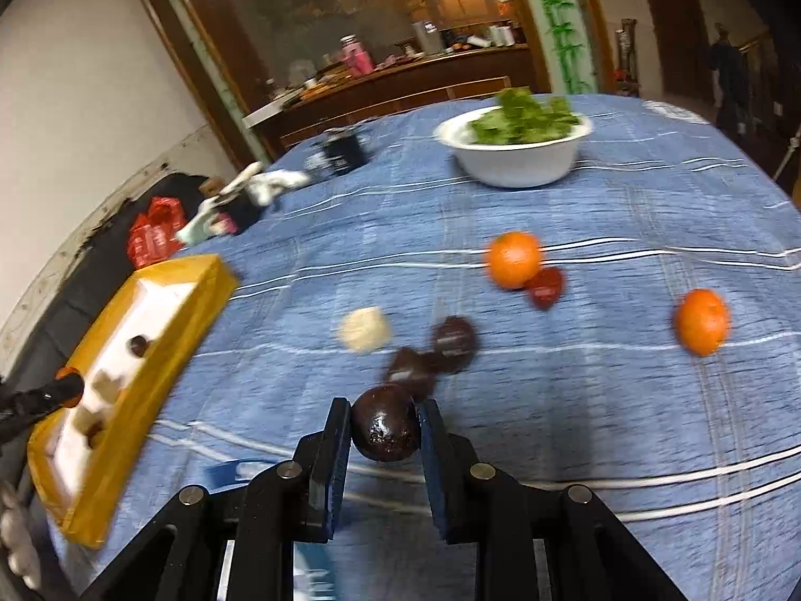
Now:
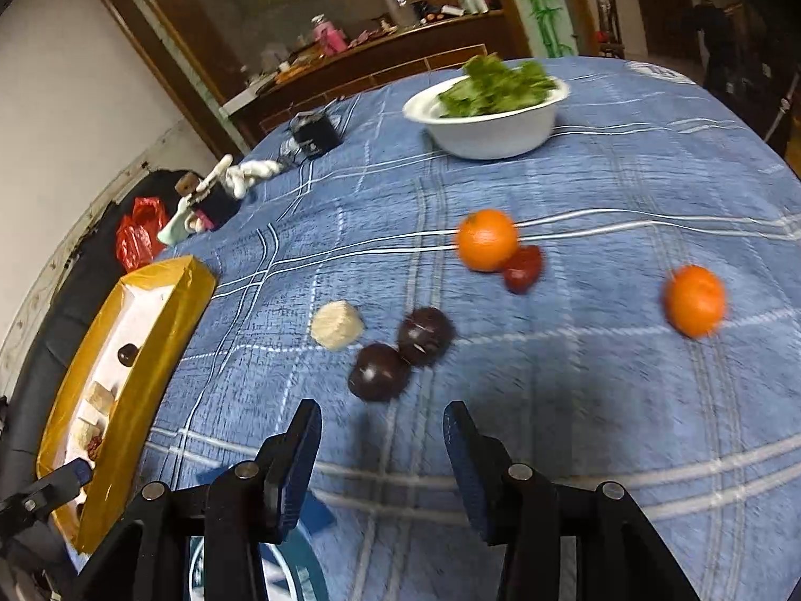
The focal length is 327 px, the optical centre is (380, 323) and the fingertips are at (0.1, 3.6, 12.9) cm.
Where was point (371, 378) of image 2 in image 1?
[398, 382]
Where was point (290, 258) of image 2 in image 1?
[316, 266]
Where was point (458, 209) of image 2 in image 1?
[484, 232]
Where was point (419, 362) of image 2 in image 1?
[446, 369]
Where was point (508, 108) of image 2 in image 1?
[534, 139]
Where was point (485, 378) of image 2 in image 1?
[508, 386]
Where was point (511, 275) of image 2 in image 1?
[535, 293]
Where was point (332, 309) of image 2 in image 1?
[360, 315]
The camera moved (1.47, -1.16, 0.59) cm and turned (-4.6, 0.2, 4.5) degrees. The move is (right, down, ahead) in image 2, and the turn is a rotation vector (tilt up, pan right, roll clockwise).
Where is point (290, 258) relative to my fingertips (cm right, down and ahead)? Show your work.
In image 1: (316, 266)
Lens distortion: too large to triangulate
Estimated depth ≈ 26.0 cm
Right of the camera ≈ -7.4 cm
Down from the camera ≈ -5.3 cm
From the fingertips = (right, down, depth) − fingertips = (-7.4, -5.3, 26.0) − (0.1, 3.6, 12.9) = (-7.5, -8.9, 13.1) cm
Between the fingers? no
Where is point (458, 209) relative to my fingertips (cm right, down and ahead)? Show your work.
In image 1: (484, 232)
Lens distortion: small
Corrected for the turn = (484, 232) rotated by (4.6, -0.2, -4.5) degrees = (477, 195)
Parallax in x = 477 − 458 = 19 px
Pixels from centre = 477 − 380 = 97 px
Depth = (focal length × move right − pixels from centre × move ahead) ÷ parallax = (327 × 1.47 − 97 × 0.59) ÷ 19 = (480.69 − 57.23) ÷ 19 = 423.46 ÷ 19 = 22.3 cm
Right of the camera ≈ 5.7 cm
Down from the camera ≈ -8.3 cm
From the fingertips = (right, down, depth) − fingertips = (5.7, -8.3, 22.3) − (0.1, 3.6, 12.9) = (5.6, -11.9, 9.4) cm
Between the fingers? no
